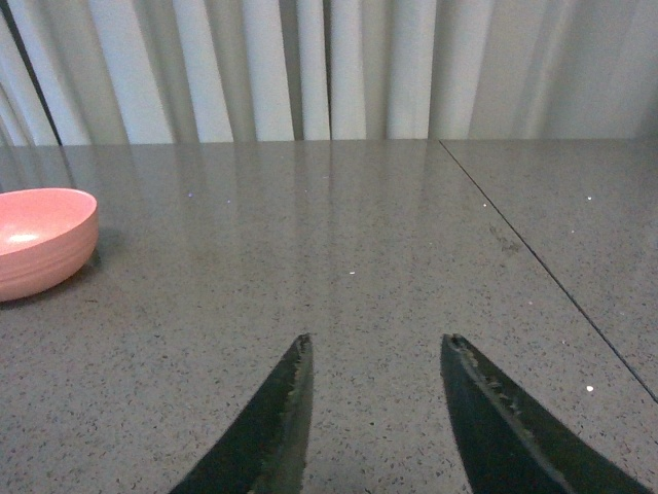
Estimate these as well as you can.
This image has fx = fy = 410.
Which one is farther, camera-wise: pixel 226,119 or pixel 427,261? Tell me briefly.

Of the pair pixel 226,119 and pixel 427,261, the one farther out is pixel 226,119.

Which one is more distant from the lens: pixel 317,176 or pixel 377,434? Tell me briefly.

Of pixel 317,176 and pixel 377,434, the more remote from the camera is pixel 317,176.

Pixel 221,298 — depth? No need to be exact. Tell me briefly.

Pixel 221,298 is at a depth of 32 centimeters.

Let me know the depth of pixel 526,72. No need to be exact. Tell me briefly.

From the lens, pixel 526,72 is about 69 centimeters away.

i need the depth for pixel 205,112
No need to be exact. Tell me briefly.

Measured from the camera, pixel 205,112 is 70 centimeters away.

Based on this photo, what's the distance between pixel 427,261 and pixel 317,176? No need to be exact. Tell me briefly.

The vector from pixel 427,261 to pixel 317,176 has a length of 25 centimeters.

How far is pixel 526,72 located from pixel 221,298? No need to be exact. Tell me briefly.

The real-world distance between pixel 526,72 and pixel 221,298 is approximately 65 centimeters.

